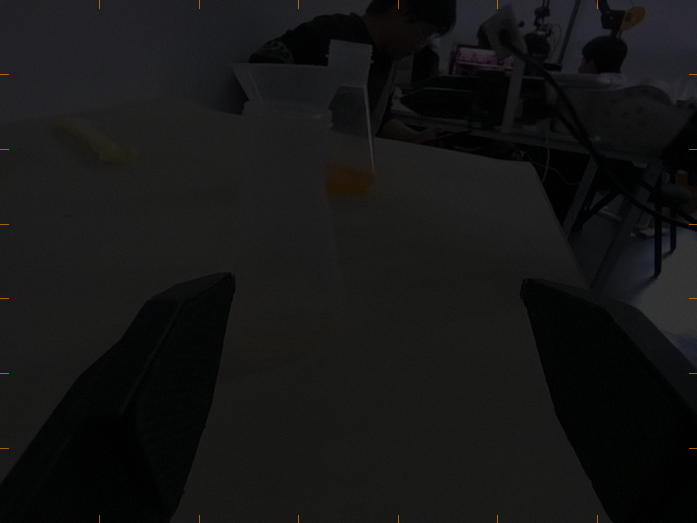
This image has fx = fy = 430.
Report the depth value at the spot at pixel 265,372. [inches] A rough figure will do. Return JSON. {"value_in": 9}
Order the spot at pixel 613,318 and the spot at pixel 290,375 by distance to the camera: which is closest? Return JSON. {"value": "spot at pixel 613,318"}
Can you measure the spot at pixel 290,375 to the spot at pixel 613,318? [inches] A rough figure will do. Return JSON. {"value_in": 7}
